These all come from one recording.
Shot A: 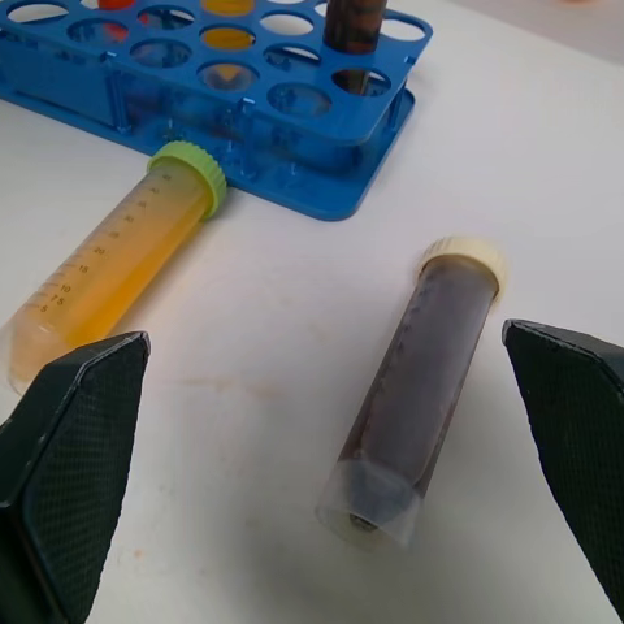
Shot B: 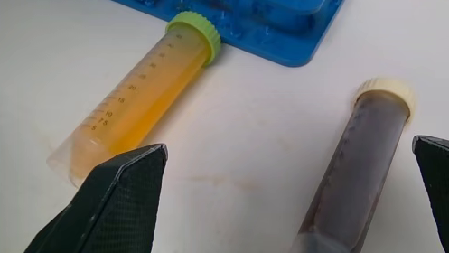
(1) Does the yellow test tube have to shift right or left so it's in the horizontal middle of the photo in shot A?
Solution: right
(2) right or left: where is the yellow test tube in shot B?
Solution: left
